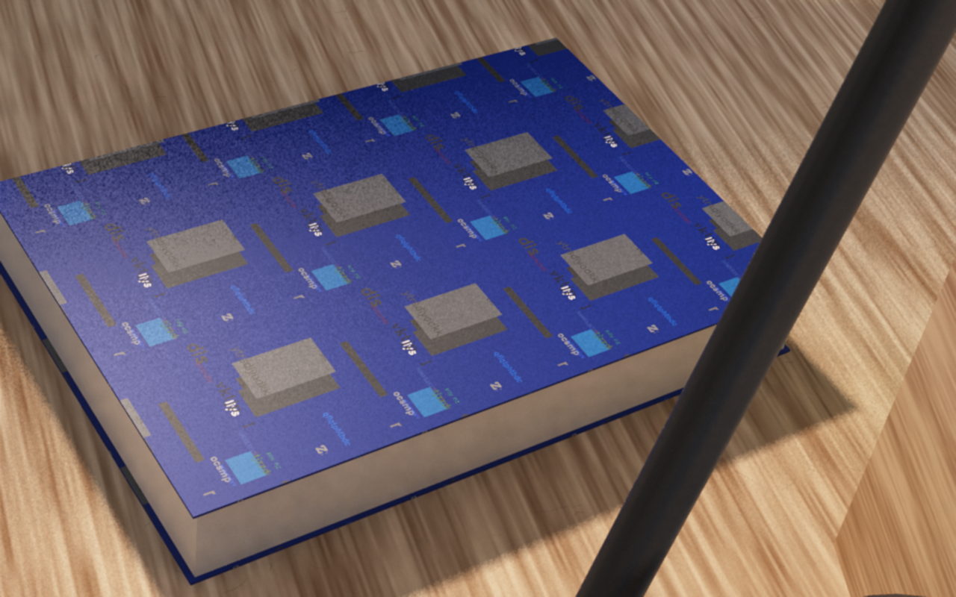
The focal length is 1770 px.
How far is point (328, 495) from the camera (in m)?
0.511
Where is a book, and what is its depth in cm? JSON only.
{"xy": [369, 293], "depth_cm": 55.4}
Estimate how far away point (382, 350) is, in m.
0.536
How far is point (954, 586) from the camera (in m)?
0.460
